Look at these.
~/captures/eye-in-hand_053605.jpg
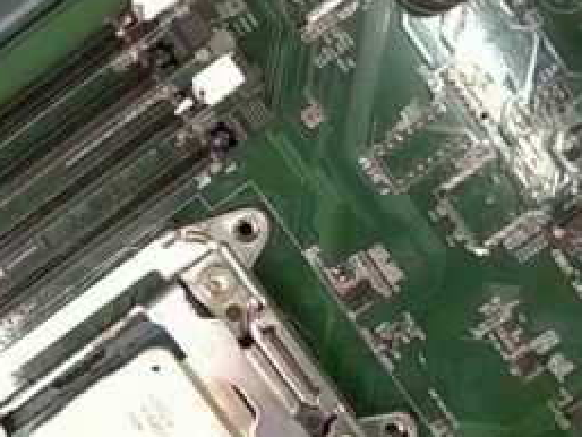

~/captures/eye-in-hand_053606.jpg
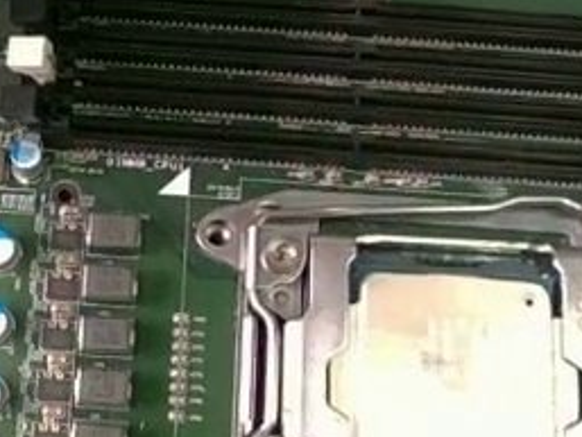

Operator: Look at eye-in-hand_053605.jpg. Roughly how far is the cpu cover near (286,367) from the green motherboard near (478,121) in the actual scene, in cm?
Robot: 6.7 centimetres
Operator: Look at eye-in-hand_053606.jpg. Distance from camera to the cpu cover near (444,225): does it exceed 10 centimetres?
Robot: yes
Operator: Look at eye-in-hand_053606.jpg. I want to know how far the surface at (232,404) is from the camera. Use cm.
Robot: 17.8 centimetres
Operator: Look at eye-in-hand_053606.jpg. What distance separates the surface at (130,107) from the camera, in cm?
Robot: 18.9 centimetres
